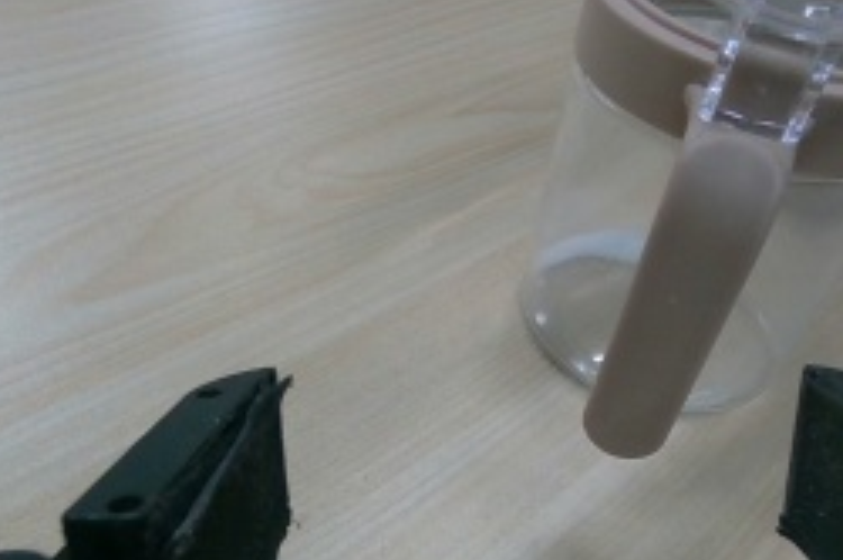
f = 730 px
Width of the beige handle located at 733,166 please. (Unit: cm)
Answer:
About 1.7 centimetres
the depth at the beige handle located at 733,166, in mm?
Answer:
About 116 millimetres
